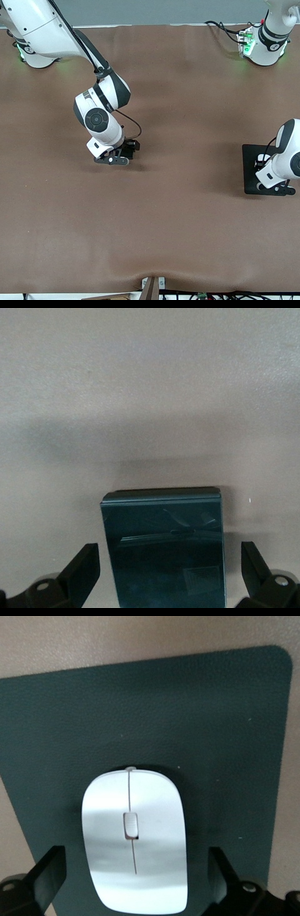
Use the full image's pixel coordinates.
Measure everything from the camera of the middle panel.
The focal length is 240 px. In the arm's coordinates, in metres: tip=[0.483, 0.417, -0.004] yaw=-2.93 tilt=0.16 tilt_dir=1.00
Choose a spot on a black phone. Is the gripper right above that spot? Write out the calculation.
Black phone: pixel (163, 548)
Where the gripper would land: (170, 546)
Offset right in the picture ~ -0.001 m
Offset up in the picture ~ 0.011 m
Picture right, in the arm's axes = (cos(yaw), sin(yaw)) = (cos(-2.93), sin(-2.93)) = (-0.978, -0.210)
Picture up, in the arm's axes = (-sin(yaw), cos(yaw)) = (0.210, -0.978)
Move = offset right * picture right + offset up * picture up = -0.001 * (-0.978, -0.210) + 0.011 * (0.210, -0.978) = (0.003, -0.011) m
Target = tip + move = (0.483, 0.417) + (0.003, -0.011) = (0.486, 0.406) m
Distance to move = sqrt(0.003**2 + (-0.011)**2) = 0.011 m
Lined up (within 0.02 m)? 0.011 < 0.02, so yes
